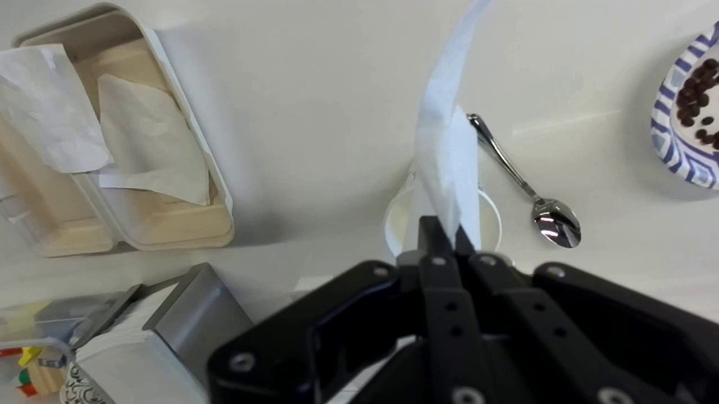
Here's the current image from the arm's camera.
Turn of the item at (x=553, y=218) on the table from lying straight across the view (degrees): 40°
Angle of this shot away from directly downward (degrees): 31°
